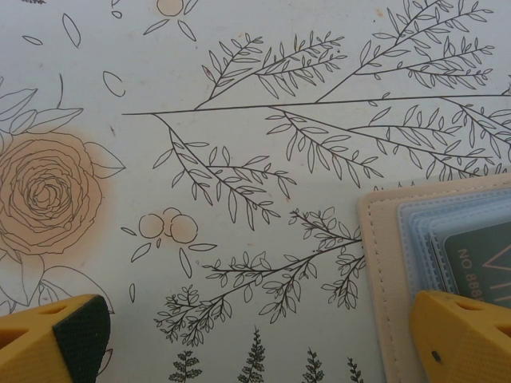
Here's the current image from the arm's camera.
Prompt: How far are the tips of the gripper jaws from the card holder near (378, 207)?
[A] 2.0 inches
[B] 1.0 inches
Response: A

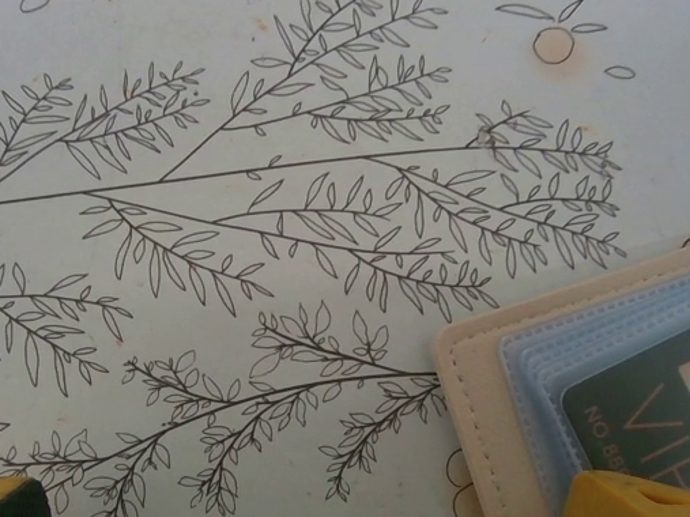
Prompt: How far are the tips of the gripper jaws from the dark green credit card?
[A] 1.2 inches
[B] 10.4 inches
[C] 2.5 inches
[D] 5.1 inches
Response: C

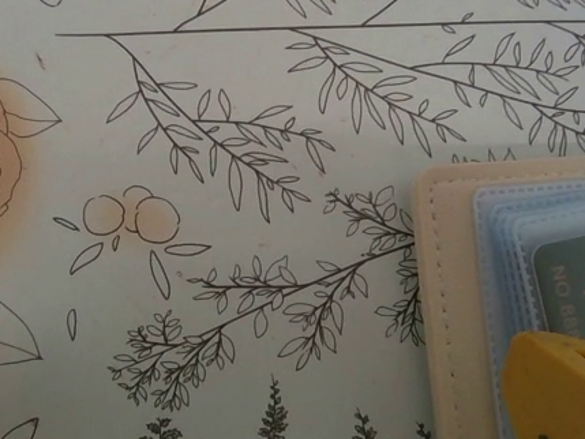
Prompt: How far are the tips of the gripper jaws from the card holder near (450, 278)?
[A] 3.1 inches
[B] 1.9 inches
[C] 0.7 inches
[D] 1.1 inches
Response: B

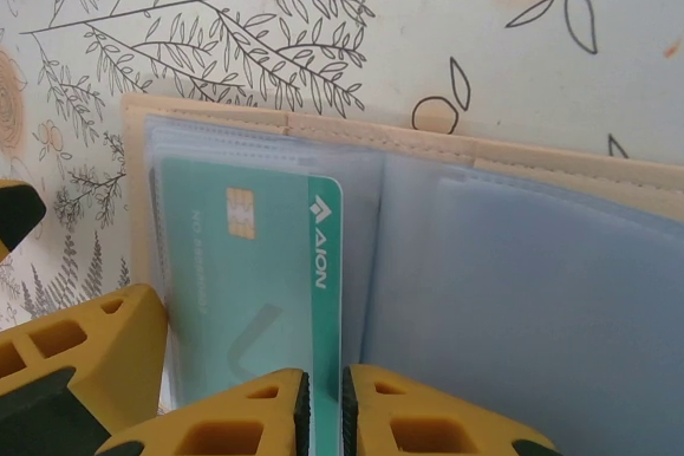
Prompt: How far are the tips of the gripper jaws from the teal credit card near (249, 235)?
[A] 1.0 inches
[B] 0.7 inches
[C] 2.2 inches
[D] 1.5 inches
Response: D

